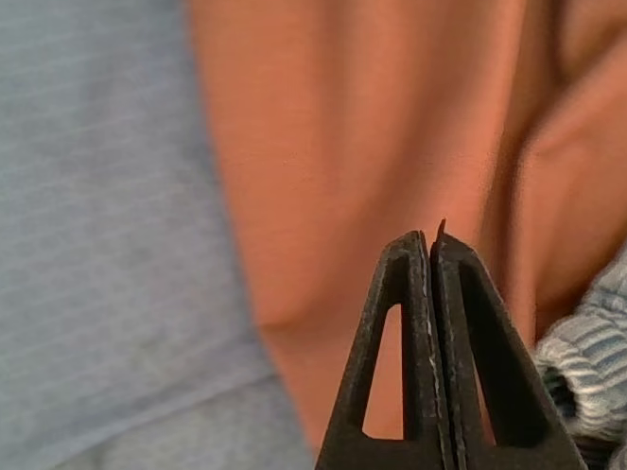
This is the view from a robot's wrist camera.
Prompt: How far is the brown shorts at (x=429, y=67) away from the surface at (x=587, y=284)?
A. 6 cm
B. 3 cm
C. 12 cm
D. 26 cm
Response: C.

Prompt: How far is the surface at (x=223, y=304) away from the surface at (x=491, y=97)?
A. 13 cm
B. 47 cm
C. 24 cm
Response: A.

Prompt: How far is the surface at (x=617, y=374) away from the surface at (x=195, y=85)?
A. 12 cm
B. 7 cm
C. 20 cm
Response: C.

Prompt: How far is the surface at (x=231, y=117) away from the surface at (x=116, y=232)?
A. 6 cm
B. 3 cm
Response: A.

